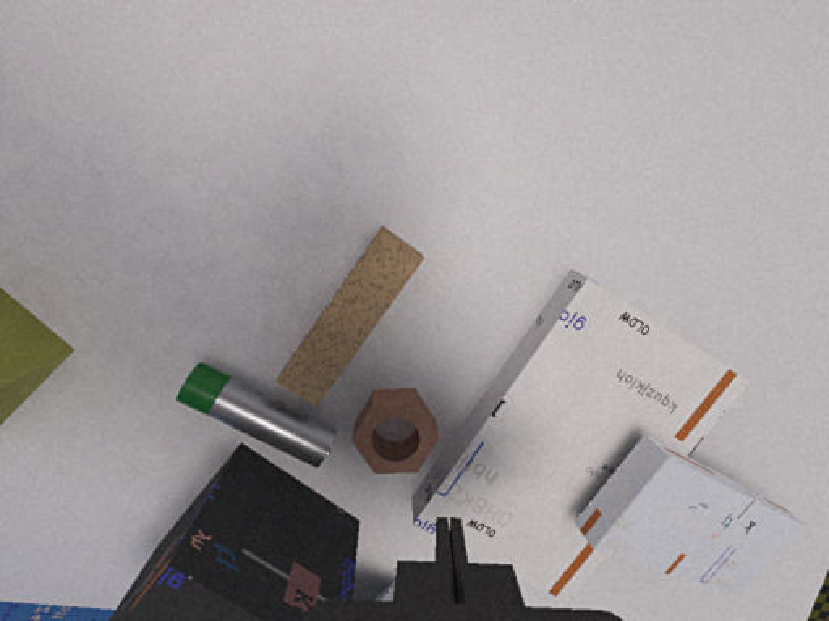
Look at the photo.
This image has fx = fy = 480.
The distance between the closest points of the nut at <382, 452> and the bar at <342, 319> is 1.8 centimeters.
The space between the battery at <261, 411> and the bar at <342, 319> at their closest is 0.9 centimeters.
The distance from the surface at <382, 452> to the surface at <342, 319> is 6.3 centimeters.
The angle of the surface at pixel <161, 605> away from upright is 90 deg.
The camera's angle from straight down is 15 deg.
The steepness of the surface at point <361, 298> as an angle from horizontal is 0 deg.
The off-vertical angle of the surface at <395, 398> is 2 deg.
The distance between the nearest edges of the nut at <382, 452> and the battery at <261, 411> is 0.7 centimeters.
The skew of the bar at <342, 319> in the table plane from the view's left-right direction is 54 deg.
